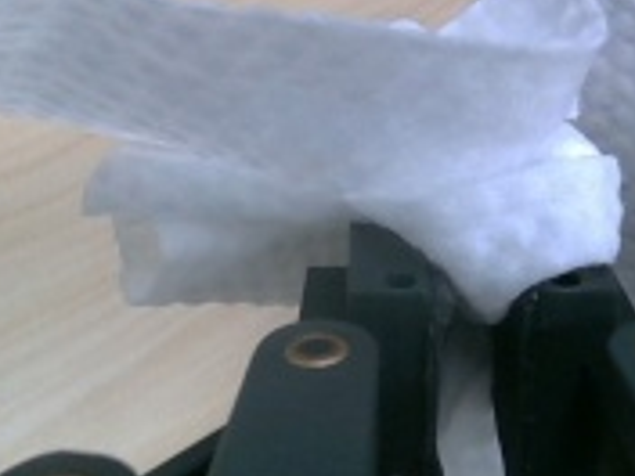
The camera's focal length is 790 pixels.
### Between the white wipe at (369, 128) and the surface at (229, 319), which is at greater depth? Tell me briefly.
It would be the surface at (229, 319).

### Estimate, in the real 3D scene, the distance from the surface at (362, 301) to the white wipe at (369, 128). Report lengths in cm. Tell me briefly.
I get 2.2 centimeters.

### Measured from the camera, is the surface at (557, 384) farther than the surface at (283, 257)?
No

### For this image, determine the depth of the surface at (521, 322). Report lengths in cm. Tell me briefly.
Somewhere near 8.0 centimeters.

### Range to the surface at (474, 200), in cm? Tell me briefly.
Around 8.8 centimeters.

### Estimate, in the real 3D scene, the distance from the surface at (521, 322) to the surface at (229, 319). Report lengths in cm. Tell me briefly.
~18.7 centimeters

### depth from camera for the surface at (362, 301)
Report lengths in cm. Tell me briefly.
Roughly 8.0 centimeters.

